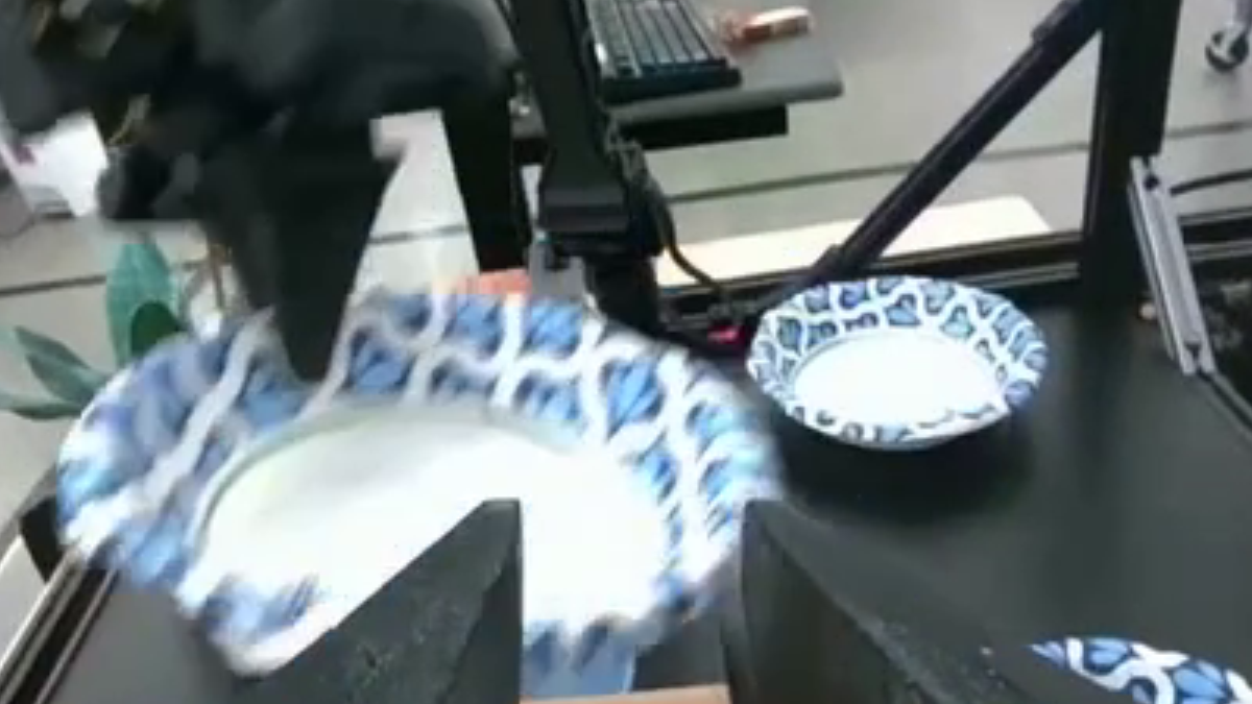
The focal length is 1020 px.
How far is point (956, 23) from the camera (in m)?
3.860
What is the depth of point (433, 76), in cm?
27.9
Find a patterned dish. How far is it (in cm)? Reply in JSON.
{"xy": [896, 361], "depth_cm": 70.6}
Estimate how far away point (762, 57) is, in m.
1.157
